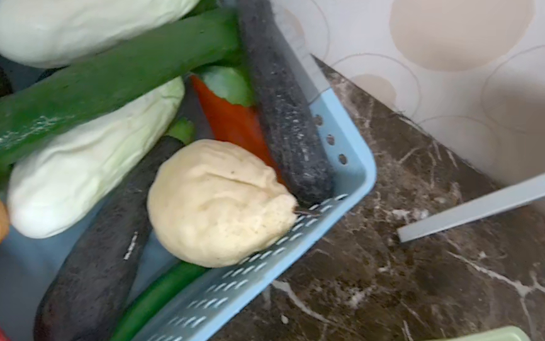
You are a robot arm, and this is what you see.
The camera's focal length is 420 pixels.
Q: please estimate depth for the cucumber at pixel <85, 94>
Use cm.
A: It's roughly 21.5 cm from the lens.
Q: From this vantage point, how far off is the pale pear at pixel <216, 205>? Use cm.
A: 22.4 cm, roughly.
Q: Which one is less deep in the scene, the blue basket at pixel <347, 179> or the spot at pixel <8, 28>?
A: The spot at pixel <8, 28> is closest.
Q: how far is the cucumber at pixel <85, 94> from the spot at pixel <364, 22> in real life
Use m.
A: I'd say 0.256 m.
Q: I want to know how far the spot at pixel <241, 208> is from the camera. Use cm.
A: 22.5 cm, roughly.
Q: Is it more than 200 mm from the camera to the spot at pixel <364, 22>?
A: Yep.
